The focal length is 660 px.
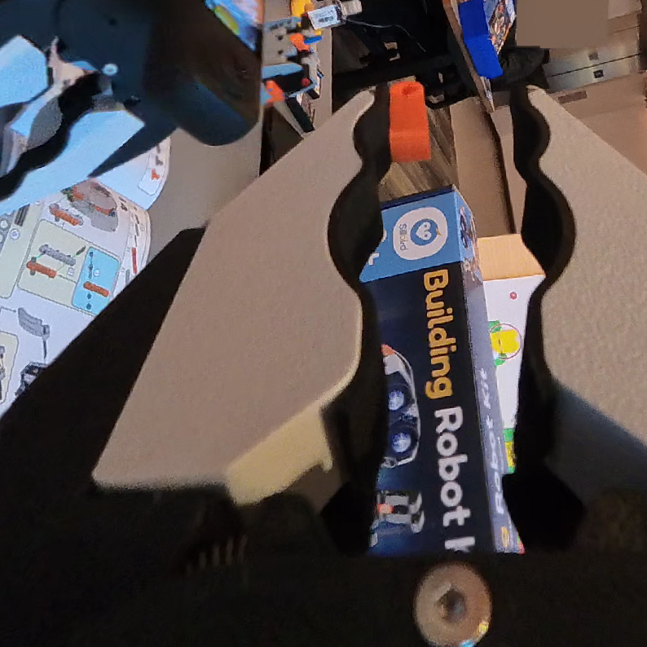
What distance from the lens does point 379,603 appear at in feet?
0.190

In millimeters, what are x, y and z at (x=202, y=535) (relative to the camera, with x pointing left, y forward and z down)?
(10, 71, 18)

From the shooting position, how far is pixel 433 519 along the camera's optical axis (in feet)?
1.409

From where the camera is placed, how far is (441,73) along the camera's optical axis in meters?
2.794

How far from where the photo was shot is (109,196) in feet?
1.582

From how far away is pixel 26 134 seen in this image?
16.46 inches

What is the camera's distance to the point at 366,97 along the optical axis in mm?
119

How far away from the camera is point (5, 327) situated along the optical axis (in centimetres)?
41.3

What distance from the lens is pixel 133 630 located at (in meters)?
0.061

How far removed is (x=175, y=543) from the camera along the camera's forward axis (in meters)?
0.069
